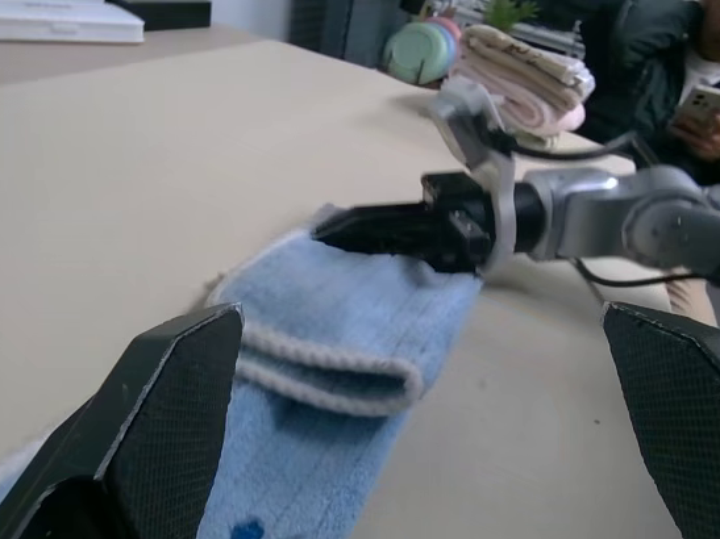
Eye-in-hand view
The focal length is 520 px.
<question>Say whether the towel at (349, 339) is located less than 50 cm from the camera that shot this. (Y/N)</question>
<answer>Y</answer>
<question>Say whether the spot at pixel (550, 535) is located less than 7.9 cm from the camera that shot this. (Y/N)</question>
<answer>N</answer>
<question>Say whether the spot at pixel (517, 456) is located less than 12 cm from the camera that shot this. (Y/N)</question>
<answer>N</answer>
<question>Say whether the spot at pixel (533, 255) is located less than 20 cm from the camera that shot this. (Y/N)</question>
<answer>N</answer>
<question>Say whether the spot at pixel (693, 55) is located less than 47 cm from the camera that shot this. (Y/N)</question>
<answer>N</answer>
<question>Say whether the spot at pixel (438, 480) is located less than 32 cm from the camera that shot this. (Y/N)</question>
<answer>Y</answer>
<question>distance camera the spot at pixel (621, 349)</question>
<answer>9.3 cm</answer>
